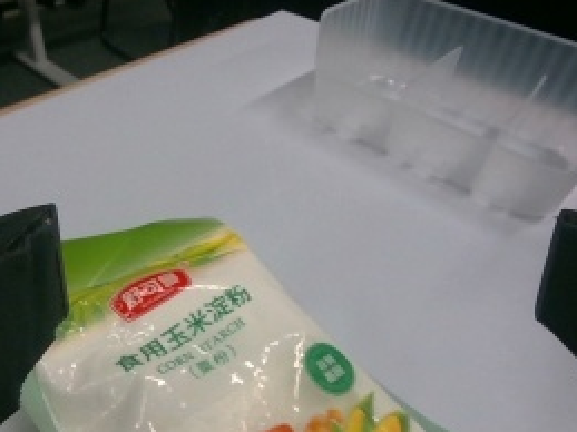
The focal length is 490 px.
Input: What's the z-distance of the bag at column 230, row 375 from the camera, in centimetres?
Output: It's roughly 21.3 cm from the lens.
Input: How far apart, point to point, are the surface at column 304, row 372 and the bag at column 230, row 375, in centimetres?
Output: Somewhere around 3.3 cm.
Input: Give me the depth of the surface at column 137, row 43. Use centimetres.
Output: Its depth is about 199.5 cm.
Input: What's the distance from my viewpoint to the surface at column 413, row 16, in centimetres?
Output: Roughly 47.3 cm from the viewpoint.
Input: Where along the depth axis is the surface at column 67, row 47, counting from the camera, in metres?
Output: Somewhere near 1.893 m.
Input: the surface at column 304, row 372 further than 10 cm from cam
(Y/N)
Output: Y
